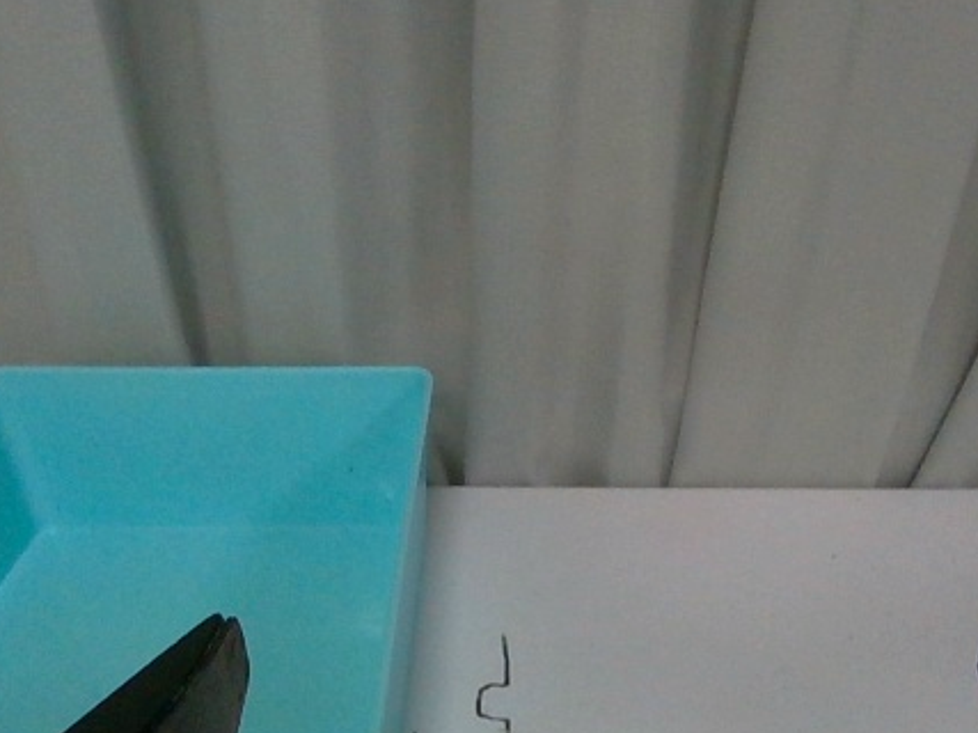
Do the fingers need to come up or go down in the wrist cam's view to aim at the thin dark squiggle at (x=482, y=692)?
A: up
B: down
B: down
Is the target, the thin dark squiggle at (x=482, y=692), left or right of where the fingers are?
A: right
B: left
B: left
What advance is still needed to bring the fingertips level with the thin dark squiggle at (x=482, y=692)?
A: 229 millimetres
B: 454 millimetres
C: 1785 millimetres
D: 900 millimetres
A: 229 millimetres
